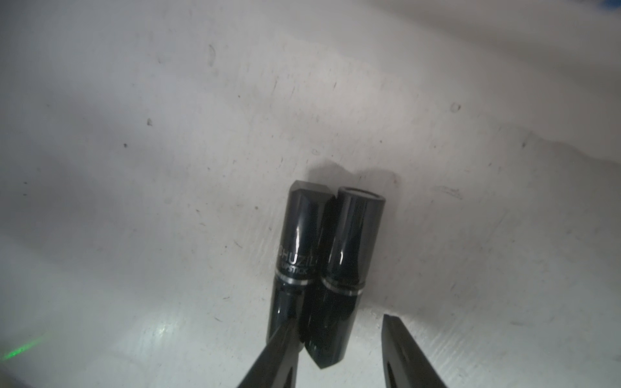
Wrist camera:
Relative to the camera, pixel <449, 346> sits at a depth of four inches.
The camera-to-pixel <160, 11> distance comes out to four inches.
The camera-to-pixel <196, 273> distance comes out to five inches.
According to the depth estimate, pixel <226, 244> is five inches from the camera.
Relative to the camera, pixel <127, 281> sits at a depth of five inches.
